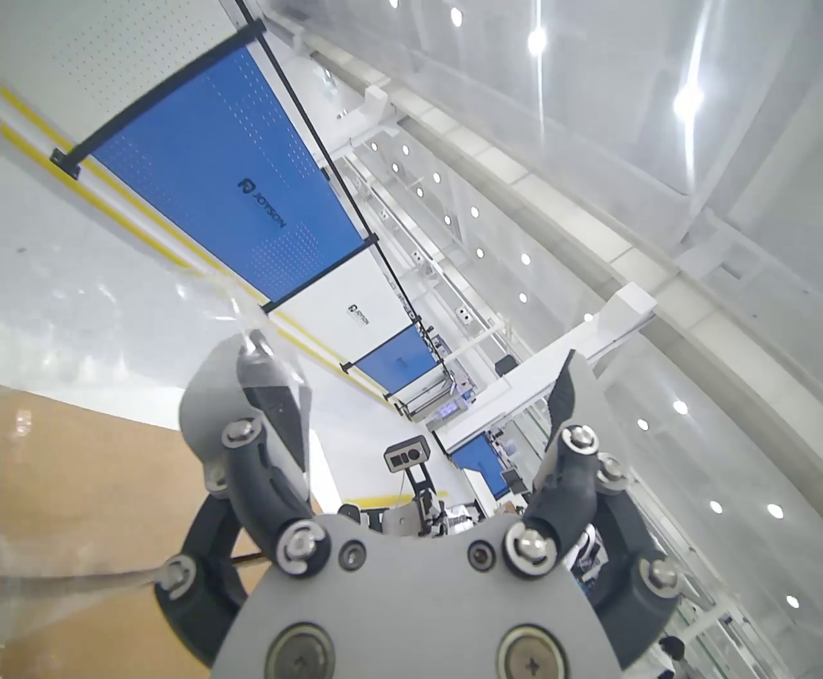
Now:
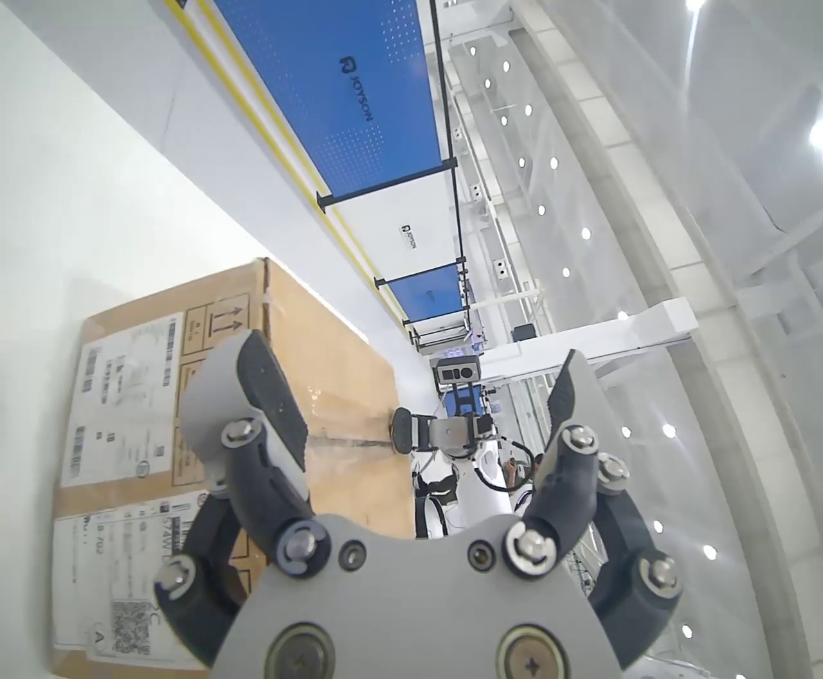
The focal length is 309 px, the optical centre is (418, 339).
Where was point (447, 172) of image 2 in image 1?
[372, 247]
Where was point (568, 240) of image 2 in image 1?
[512, 270]
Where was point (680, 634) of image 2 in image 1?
[783, 609]
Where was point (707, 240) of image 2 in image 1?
[630, 226]
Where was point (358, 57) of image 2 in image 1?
[254, 177]
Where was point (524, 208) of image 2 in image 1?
[465, 256]
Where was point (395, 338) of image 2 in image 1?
[381, 416]
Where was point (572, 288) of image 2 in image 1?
[534, 309]
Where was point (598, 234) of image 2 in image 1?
[536, 256]
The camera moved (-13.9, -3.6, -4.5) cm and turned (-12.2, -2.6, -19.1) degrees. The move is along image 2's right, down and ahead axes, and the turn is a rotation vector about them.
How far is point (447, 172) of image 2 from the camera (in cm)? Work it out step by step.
Match in image 1: (372, 247)
Lens distortion: small
Corrected for the turn = (372, 247) rotated by (12.2, 2.6, 19.1) degrees = (429, 162)
Disparity in x = 429 - 447 = -18 px
Pixels from centre = 429 - 418 = 11 px
Depth = (focal length * move right - pixels from centre * move ahead) / disparity = (309 * (-13.9) - 11 * (-4.5)) / (-18) = (-4295.1 - (-49.5)) / (-18) = -4245.6 / (-18) = 235.9 cm
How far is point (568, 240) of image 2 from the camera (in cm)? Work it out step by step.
Match in image 1: (512, 270)
Lens distortion: small
Corrected for the turn = (512, 270) rotated by (12.2, 2.6, 19.1) degrees = (564, 237)
Disparity in x = 564 - 568 = -4 px, too small to triangulate
Estimated depth ≈ 636.8 cm
